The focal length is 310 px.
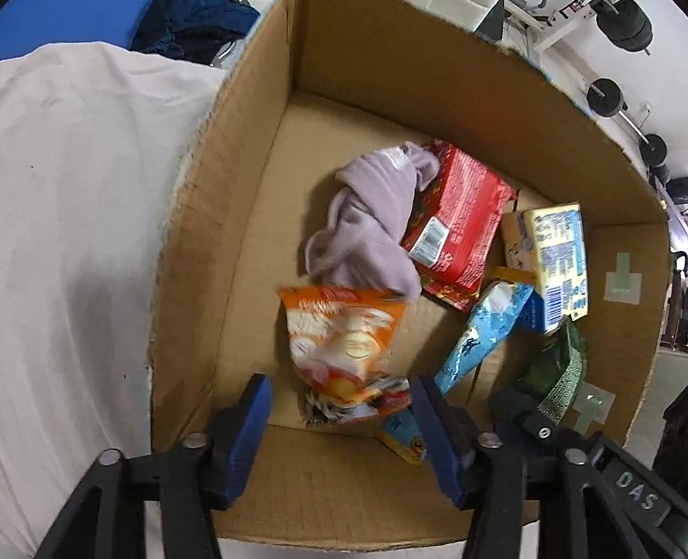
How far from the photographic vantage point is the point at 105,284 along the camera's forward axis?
0.170 meters

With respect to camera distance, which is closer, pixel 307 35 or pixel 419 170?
pixel 307 35

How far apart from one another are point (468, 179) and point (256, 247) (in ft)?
0.465

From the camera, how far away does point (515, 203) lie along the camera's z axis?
0.225m

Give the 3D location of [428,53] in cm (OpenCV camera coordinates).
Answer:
(4.5, -12.1, 13.0)

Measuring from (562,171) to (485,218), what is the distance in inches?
3.48

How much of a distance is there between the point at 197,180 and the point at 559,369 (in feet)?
0.840

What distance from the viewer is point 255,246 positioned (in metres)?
0.186

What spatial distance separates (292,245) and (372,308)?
0.066 meters

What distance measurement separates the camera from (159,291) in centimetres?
8.2

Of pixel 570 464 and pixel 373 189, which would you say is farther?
pixel 373 189

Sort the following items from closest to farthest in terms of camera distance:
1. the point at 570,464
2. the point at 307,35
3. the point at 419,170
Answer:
the point at 570,464, the point at 307,35, the point at 419,170

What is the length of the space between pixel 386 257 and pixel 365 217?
0.078ft

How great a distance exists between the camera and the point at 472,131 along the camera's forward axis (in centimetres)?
18.7

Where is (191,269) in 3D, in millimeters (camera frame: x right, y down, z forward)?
(-56, -5, 106)

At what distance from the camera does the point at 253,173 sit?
163 millimetres

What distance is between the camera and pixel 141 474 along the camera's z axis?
61 millimetres

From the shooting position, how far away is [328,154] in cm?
19.3

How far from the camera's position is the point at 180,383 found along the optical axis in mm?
113

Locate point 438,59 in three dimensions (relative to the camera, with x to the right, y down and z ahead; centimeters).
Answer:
(5.1, -11.9, 13.2)

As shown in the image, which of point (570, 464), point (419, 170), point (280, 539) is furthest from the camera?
point (419, 170)

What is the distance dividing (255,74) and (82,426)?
268 mm

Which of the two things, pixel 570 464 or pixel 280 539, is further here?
pixel 280 539
